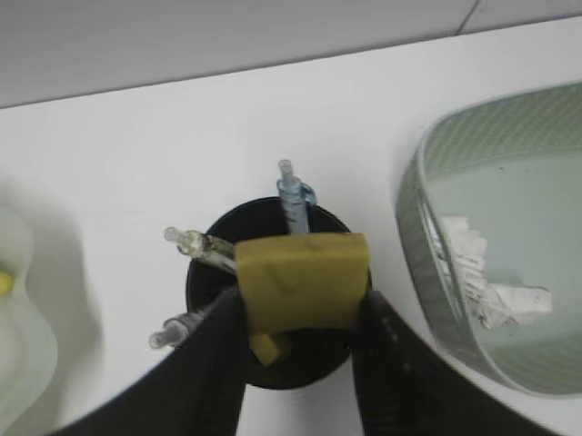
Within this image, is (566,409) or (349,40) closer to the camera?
(566,409)

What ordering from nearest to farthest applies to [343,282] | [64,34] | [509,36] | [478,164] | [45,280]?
[343,282] → [64,34] → [45,280] → [478,164] → [509,36]

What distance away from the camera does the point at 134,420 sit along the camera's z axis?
0.06 m

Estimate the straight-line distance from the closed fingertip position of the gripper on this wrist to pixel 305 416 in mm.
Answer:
184

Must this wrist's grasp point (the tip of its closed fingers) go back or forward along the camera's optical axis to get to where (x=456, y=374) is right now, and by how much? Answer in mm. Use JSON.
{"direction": "back", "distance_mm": 41}

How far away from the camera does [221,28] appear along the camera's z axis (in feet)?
0.96

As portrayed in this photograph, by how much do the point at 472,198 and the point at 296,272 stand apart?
0.821 ft

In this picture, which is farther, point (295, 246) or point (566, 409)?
point (566, 409)

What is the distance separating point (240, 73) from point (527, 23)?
0.795ft

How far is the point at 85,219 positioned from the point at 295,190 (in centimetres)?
18.0

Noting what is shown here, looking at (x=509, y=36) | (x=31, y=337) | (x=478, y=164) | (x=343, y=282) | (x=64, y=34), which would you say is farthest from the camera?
(x=509, y=36)

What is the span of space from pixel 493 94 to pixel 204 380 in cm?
34.4

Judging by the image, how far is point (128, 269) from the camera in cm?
29.5

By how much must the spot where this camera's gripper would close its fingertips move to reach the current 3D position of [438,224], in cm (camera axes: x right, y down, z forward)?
(6.9, -2.4, 9.8)

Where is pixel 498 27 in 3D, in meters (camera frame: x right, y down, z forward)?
(0.171, -0.143, 0.371)

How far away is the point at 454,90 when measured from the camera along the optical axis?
1.151ft

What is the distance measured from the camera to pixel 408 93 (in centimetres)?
34.8

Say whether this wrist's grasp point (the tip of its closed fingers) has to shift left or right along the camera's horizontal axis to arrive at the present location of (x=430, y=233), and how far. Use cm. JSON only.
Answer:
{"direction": "right", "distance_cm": 7.1}

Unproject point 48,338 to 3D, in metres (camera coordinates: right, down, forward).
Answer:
(-0.124, 0.070, 0.231)

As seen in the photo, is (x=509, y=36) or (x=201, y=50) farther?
(x=509, y=36)

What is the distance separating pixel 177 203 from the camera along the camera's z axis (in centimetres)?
31.0

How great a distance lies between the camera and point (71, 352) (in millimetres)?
279

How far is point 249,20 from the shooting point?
293mm

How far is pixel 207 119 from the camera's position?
0.33m

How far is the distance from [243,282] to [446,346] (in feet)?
0.65

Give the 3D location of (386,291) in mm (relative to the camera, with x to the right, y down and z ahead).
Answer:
(64, 60, 301)

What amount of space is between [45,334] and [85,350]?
0.176ft
